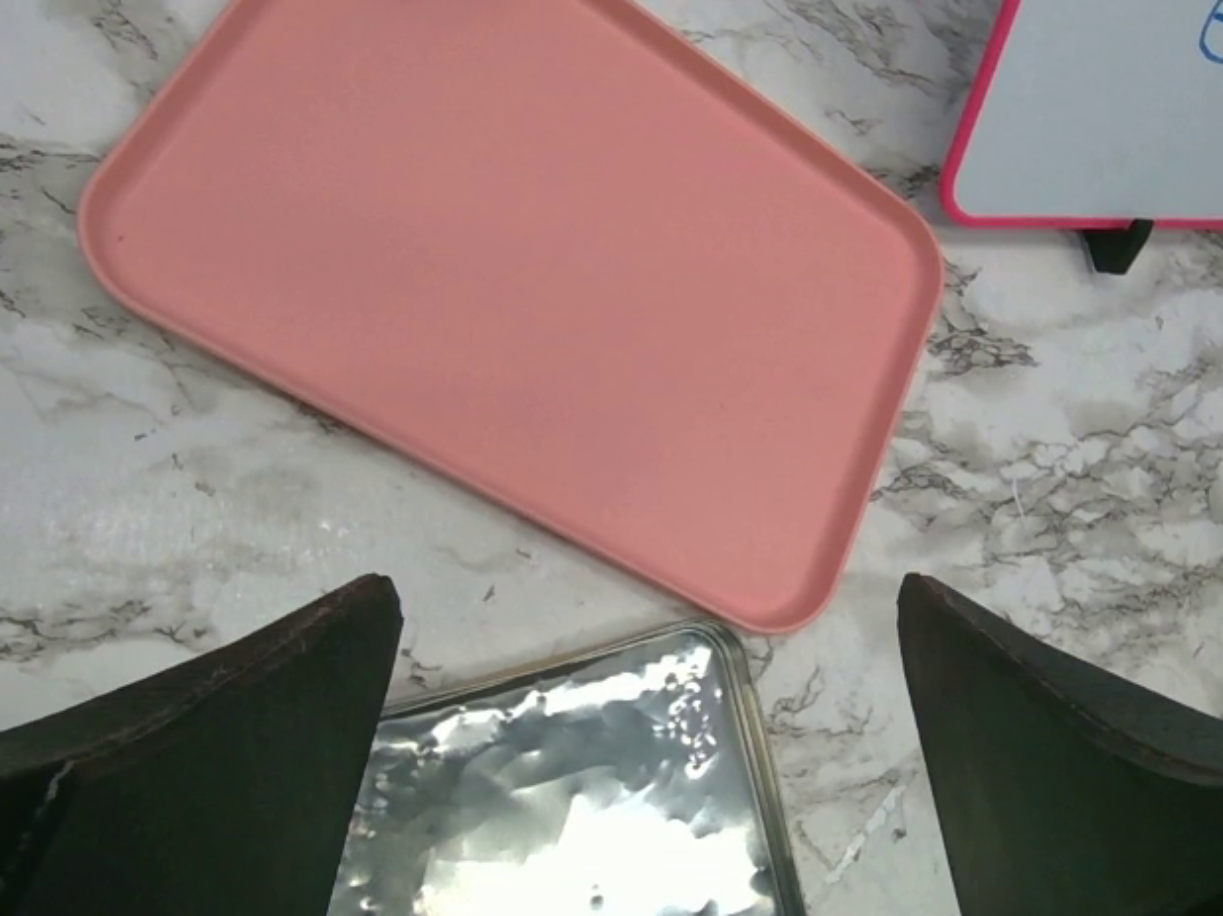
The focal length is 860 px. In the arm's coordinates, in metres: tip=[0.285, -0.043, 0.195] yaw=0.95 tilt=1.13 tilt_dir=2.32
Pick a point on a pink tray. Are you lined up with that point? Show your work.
Pink tray: at (460, 206)
Where the gripper would land, going straight down: (471, 635)
Error right in the image ~ -0.014 m
Error up in the image ~ 0.164 m
Image right, in the arm's axes = (cos(yaw), sin(yaw)) = (cos(0.95), sin(0.95)) = (0.582, 0.813)
Image up, in the arm's axes = (-sin(yaw), cos(yaw)) = (-0.813, 0.582)
Move = error right * image right + error up * image up = -0.014 * (0.582, 0.813) + 0.164 * (-0.813, 0.582) = (-0.141, 0.084) m
Goal = tip + move = (0.285, -0.043) + (-0.141, 0.084) = (0.144, 0.041) m
Length of the move = sqrt((-0.141)**2 + 0.084**2) = 0.164 m
Lined up (within 0.02 m)? 0.164 >= 0.02, so no
